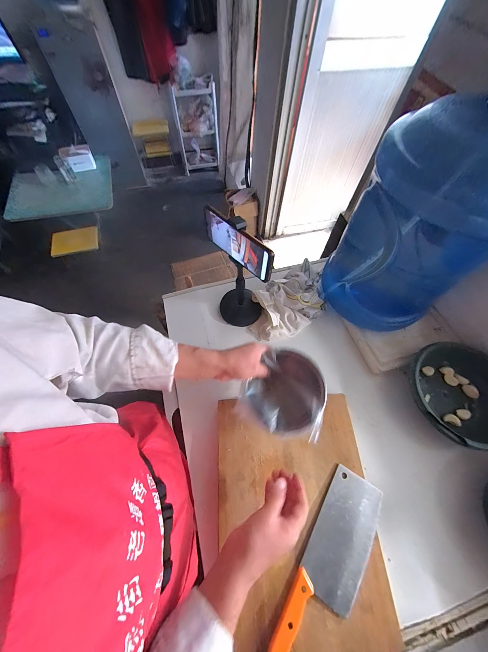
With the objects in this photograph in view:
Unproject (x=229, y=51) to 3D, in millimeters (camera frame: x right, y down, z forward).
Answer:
(-106, -2050, 1762)

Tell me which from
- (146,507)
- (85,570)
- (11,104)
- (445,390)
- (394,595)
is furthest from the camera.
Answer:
(11,104)

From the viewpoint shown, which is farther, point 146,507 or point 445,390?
point 445,390

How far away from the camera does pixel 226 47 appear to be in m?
1.742

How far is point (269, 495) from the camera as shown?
34.2 centimetres

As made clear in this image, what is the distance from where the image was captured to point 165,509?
0.299m

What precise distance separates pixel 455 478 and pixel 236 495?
0.489 meters

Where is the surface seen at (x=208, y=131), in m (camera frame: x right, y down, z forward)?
(-0.321, -1.761, 2.133)

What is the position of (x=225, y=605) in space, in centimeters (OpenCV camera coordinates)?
(-2.1, 32.1, 27.1)

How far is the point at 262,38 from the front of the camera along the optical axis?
47.01 inches

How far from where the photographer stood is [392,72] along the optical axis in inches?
47.56

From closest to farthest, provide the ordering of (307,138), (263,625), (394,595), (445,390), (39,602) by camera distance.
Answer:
1. (39,602)
2. (263,625)
3. (394,595)
4. (445,390)
5. (307,138)

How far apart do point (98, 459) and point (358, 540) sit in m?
0.450

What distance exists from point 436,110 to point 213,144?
2.424 m

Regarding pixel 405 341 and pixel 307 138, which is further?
pixel 307 138

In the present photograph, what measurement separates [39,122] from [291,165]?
1.598 metres

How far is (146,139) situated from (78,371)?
2.369 metres

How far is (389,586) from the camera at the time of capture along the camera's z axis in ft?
1.271

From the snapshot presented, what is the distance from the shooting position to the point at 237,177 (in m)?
1.995

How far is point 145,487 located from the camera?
0.255 m

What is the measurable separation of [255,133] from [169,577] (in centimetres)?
199.8

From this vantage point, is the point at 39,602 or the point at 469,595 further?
the point at 469,595

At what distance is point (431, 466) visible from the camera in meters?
0.523
